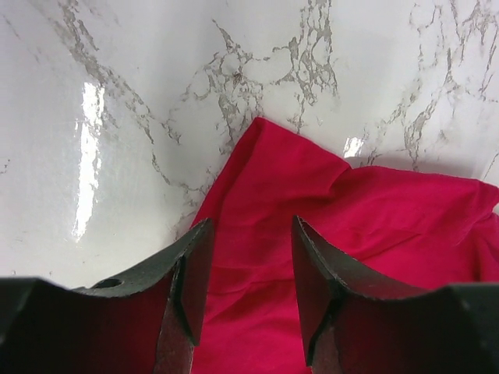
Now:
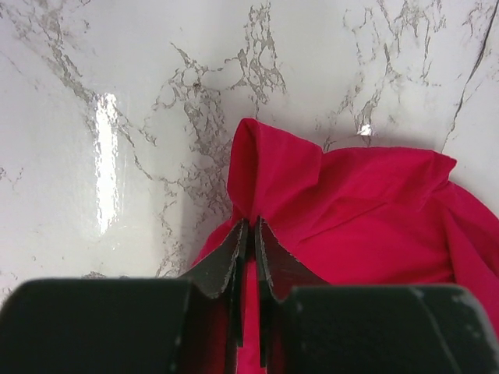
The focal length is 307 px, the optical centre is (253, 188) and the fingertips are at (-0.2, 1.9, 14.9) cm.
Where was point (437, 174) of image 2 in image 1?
[483, 206]
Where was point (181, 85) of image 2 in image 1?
[218, 73]
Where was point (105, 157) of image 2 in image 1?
[116, 153]
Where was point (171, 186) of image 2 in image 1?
[192, 194]
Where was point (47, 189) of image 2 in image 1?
[39, 187]
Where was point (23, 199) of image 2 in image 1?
[6, 199]
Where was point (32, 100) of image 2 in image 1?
[30, 73]
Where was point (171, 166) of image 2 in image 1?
[194, 170]
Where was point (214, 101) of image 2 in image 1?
[254, 97]
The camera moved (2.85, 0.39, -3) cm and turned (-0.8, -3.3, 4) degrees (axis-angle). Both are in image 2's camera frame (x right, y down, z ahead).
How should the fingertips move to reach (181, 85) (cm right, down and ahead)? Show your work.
Match in image 1: (218, 73)
Lens distortion: small
Without the rotation = (218, 73) rotated by (0.8, 3.3, -4) degrees = (228, 71)
Shift in x = 228 - 181 = 47 px
Pixels from centre = 228 - 253 = -25 px
Depth = (focal length × move right - pixels from centre × move ahead) / shift = (307 × 2.85 - (-25) × (-3)) / 47 = (874.95 - 75) / 47 = 799.95 / 47 = 17.0 cm
Right of the camera = (x - centre x) × depth / focal length = (181 - 253) × 17.0 / 307 = -4.0 cm
Down from the camera = (y - centre y) × depth / focal length = (85 - 188) × 17.0 / 307 = -5.7 cm
From the fingertips = (right, down, depth) - fingertips = (-4.0, -5.7, 17.0) - (-0.2, 1.9, 14.9) = (-3.8, -7.6, 2.1) cm
Would the fingertips close on that exact spot? no
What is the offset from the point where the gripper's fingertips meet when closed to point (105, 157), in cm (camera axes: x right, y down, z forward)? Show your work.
Match in image 1: (116, 153)
Lens distortion: small
Without the rotation = (116, 153) rotated by (0.8, 3.3, -4) degrees = (134, 158)
Shift in x = 134 - 105 = 29 px
Pixels from centre = 134 - 253 = -119 px
Depth = (focal length × move right - pixels from centre × move ahead) / shift = (307 × 2.85 - (-119) × (-3)) / 29 = (874.95 - 357) / 29 = 517.95 / 29 = 17.9 cm
Right of the camera = (x - centre x) × depth / focal length = (105 - 253) × 17.9 / 307 = -8.6 cm
Down from the camera = (y - centre y) × depth / focal length = (157 - 188) × 17.9 / 307 = -1.8 cm
From the fingertips = (right, down, depth) - fingertips = (-8.6, -1.8, 17.9) - (-0.2, 1.9, 14.9) = (-8.4, -3.7, 3.0) cm
Would the fingertips close on that exact spot? no
